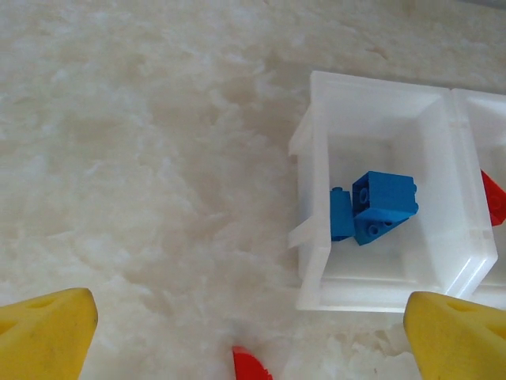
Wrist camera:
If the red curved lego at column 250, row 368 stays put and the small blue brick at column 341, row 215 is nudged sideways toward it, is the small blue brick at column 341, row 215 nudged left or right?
left
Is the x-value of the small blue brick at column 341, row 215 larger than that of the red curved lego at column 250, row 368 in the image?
yes
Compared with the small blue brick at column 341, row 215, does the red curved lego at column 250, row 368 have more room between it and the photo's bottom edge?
no
